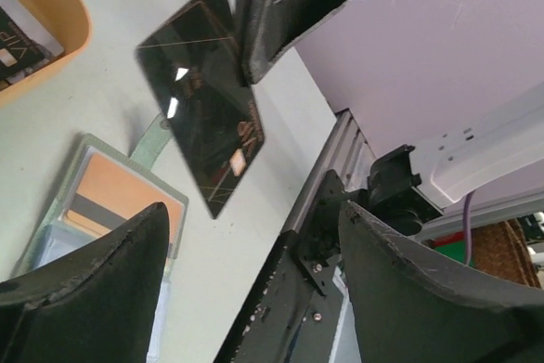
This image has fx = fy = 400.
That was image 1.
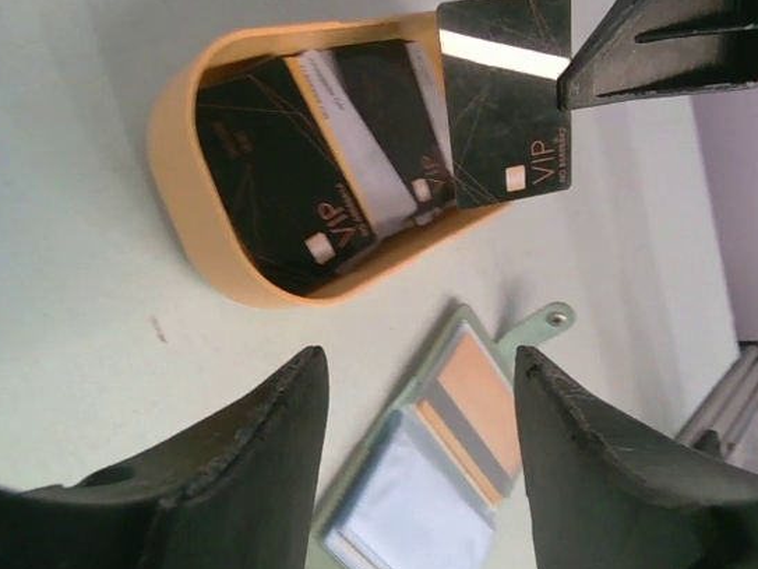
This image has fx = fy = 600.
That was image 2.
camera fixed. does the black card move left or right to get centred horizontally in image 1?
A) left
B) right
B) right
